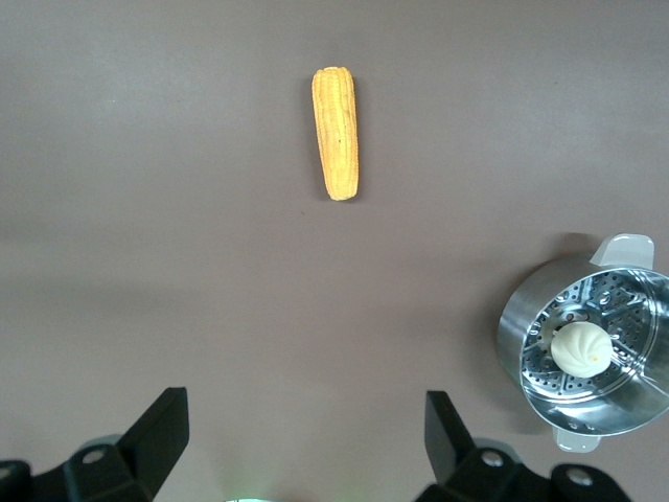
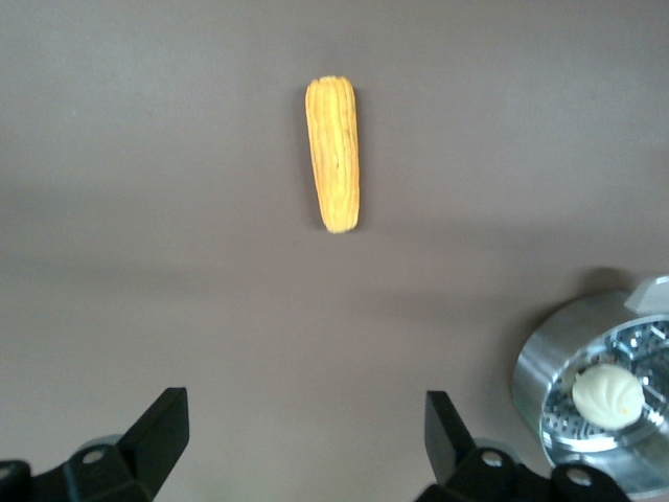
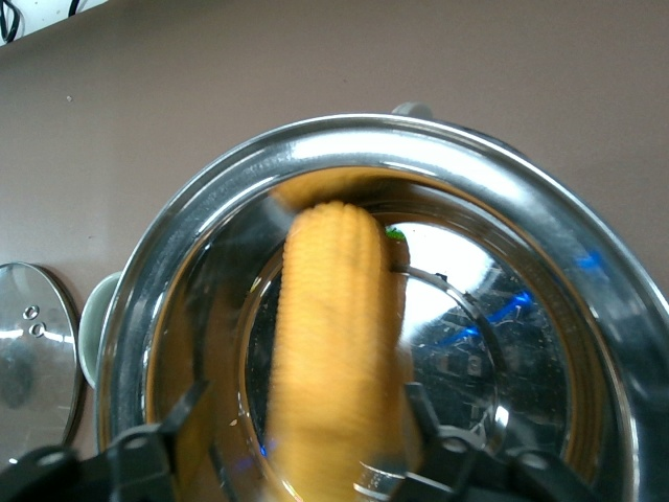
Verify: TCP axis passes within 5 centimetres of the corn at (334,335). Yes.
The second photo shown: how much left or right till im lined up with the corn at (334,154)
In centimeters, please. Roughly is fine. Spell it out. Right one centimetre.
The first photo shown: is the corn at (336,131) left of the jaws No.
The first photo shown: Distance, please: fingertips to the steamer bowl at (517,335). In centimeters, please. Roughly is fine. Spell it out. Forty-four centimetres.
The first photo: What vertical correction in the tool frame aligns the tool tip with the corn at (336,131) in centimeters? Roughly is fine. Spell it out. Up seventeen centimetres.
